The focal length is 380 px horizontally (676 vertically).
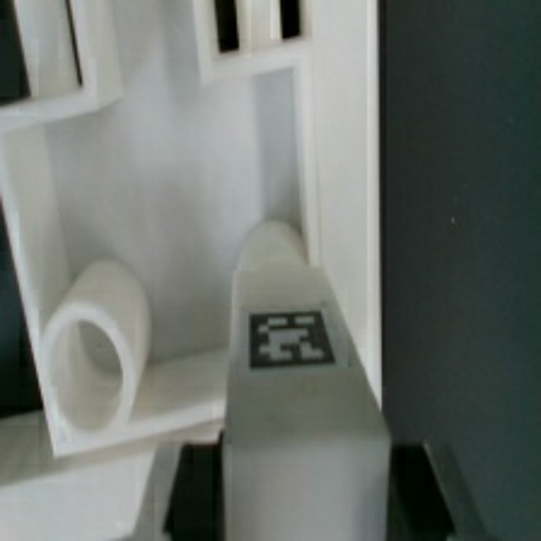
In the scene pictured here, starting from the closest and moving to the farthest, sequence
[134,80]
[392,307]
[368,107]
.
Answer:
[368,107], [134,80], [392,307]

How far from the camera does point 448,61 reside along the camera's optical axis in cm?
15.3

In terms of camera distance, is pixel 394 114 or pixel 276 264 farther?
pixel 394 114

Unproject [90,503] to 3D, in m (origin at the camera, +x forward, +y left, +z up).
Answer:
(0.149, 0.072, -0.052)

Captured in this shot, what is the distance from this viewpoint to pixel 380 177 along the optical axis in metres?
0.161

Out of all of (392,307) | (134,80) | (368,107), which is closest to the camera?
(368,107)

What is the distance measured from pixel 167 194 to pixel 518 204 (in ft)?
0.494

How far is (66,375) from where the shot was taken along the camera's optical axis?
0.493ft

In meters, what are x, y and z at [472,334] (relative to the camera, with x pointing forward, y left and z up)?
(0.178, -0.092, -0.018)

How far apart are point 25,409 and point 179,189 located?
0.091m

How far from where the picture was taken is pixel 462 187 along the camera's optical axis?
164 millimetres

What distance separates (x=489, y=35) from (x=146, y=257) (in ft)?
0.486

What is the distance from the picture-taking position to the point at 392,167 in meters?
0.160

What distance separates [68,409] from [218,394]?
0.057 m

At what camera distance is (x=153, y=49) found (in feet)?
0.477

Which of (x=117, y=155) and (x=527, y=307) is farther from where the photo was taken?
(x=527, y=307)

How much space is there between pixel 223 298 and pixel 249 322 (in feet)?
0.246

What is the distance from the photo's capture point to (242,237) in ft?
0.529

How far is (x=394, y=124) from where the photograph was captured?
157 millimetres

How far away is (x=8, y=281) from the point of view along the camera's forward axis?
159 mm

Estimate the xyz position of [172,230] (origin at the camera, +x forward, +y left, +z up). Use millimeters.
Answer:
(159, 42, 8)

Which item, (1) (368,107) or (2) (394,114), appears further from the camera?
(2) (394,114)

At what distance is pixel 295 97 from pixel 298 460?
0.337 feet
